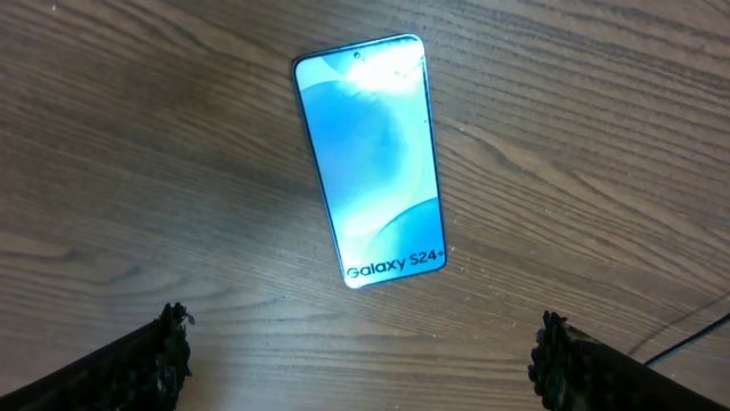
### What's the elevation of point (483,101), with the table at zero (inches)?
roughly 0 in

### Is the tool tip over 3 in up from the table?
yep

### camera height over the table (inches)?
roughly 9 in

